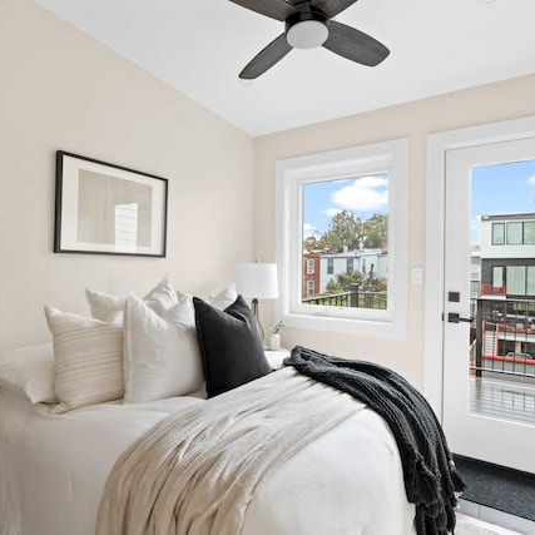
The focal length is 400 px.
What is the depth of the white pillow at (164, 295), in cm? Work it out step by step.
Endpoints: (145, 303), (170, 281)
Real size ≈ 18.8 cm
Size in the image = √((170 − 145)² + (303 − 281)²) = 33 px
Depth = focal length × real size / size in the image = 400 × 18.8 / 33 = 227.9 cm
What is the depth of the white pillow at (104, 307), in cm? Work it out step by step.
Endpoints: (84, 293), (125, 304)
Real size ≈ 21.7 cm
Size in the image = √((125 − 84)² + (304 − 293)²) = 42 px
Depth = focal length × real size / size in the image = 400 × 21.7 / 42 = 206.7 cm
